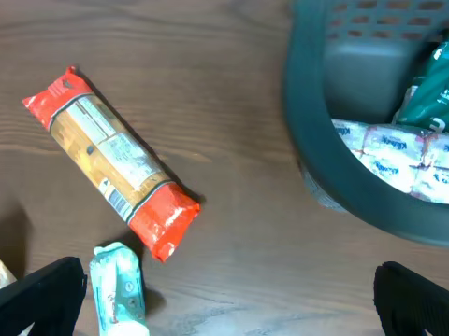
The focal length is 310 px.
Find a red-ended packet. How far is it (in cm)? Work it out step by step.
Location: (110, 160)
Endpoints: (91, 183), (142, 140)
Size in the image = √((142 - 91)² + (183 - 140)²) = 67 px
Actual size ≈ 8.8 cm
Distance from the camera = focal length · actual size / size in the image = 310 · 8.8 / 67 = 40.7 cm
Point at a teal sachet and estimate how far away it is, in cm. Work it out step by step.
Location: (120, 294)
Endpoints: (93, 293), (142, 287)
Size in the image = √((142 - 93)² + (293 - 287)²) = 49 px
Actual size ≈ 5.6 cm
Distance from the camera = focal length · actual size / size in the image = 310 · 5.6 / 49 = 35.4 cm
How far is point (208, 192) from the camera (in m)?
0.413
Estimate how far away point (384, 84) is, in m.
0.405
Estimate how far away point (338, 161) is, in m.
0.130
